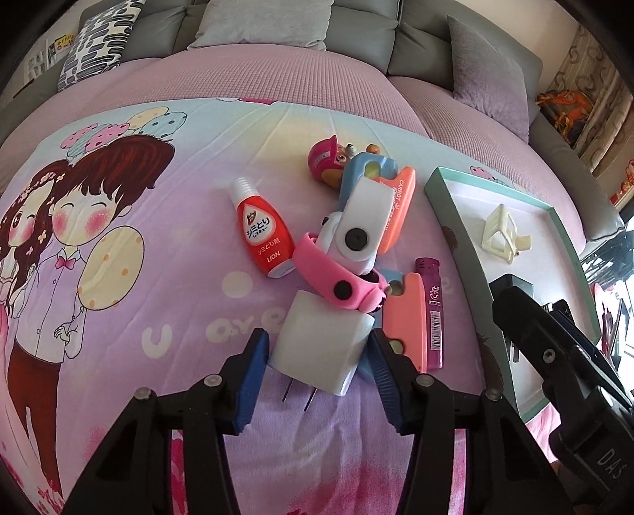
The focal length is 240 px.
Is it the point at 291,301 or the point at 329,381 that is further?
the point at 291,301

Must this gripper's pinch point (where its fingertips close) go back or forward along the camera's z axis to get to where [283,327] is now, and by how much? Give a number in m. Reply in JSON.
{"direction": "back", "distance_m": 0.021}

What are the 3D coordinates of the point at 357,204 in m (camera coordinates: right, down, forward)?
(0.018, -0.029, 0.099)

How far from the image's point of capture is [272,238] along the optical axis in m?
0.139

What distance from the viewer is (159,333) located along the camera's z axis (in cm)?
11.7

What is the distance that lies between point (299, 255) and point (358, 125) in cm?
22.5

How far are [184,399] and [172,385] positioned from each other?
0.051m

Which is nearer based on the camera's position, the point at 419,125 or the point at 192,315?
the point at 192,315

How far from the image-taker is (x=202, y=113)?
8.49 inches

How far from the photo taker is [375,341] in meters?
0.101

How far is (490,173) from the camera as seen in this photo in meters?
0.289

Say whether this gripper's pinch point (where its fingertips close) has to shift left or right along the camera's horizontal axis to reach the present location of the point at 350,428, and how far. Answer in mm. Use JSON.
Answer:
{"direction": "right", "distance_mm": 20}

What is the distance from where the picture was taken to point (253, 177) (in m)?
0.179

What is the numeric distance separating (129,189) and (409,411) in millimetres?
234

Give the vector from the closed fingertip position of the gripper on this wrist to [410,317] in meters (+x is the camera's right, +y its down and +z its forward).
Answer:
(0.056, -0.009, 0.003)

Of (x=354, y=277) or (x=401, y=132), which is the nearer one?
(x=354, y=277)

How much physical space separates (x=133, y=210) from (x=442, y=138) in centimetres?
49.5

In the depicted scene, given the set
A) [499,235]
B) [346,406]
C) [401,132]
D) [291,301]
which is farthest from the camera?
[401,132]

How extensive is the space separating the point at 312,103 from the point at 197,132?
18.6cm

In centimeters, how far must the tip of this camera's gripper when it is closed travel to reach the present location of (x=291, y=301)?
2.6

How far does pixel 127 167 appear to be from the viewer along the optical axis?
6.28 inches

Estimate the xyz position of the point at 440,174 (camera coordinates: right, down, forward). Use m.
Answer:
(0.111, -0.088, 0.184)

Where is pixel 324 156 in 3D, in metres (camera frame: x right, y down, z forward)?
(0.006, -0.087, 0.168)

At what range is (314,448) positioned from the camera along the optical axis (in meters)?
0.105

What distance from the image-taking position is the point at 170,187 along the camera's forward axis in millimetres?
160

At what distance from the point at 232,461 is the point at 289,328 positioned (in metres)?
0.081

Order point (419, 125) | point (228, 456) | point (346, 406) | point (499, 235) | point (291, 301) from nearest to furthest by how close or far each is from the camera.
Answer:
1. point (228, 456)
2. point (346, 406)
3. point (291, 301)
4. point (499, 235)
5. point (419, 125)
